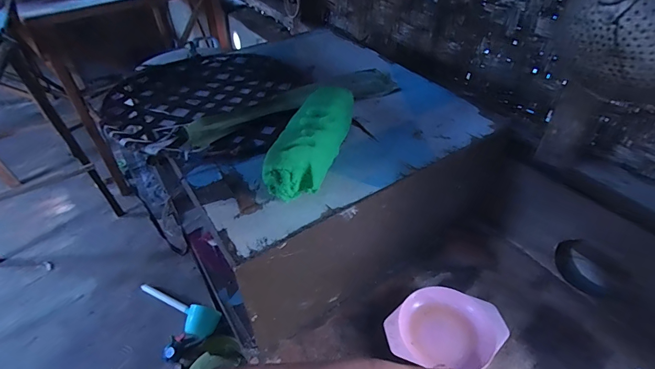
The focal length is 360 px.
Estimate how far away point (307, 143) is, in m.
0.480
